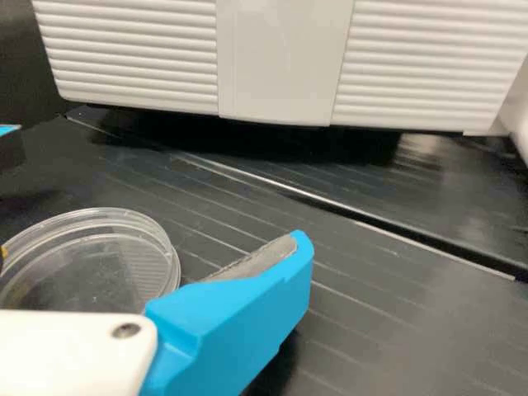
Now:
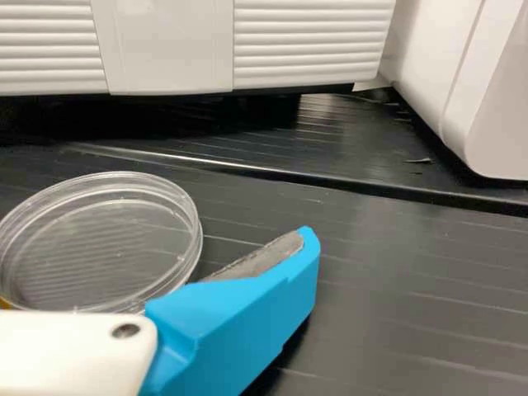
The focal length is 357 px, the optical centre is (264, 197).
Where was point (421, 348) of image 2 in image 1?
out of view
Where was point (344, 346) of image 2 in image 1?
out of view
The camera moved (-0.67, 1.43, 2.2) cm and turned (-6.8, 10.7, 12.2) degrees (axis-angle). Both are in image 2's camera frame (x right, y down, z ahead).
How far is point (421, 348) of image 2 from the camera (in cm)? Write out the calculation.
Match in image 1: out of view, so can't triangulate
Estimated depth ≈ 13.3 cm
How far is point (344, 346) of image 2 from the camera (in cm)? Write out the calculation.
Match in image 1: out of view, so can't triangulate
Estimated depth ≈ 13.3 cm
